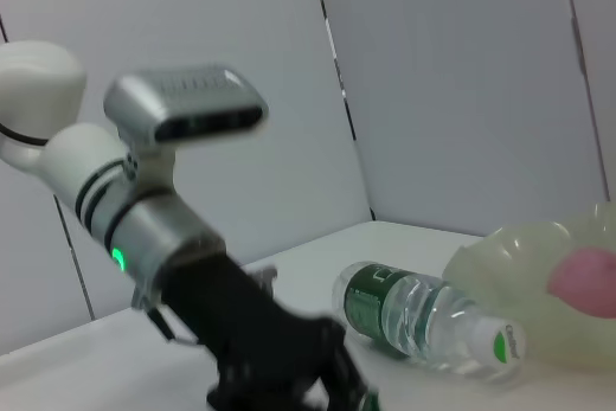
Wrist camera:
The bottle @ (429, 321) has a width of 6 centimetres.
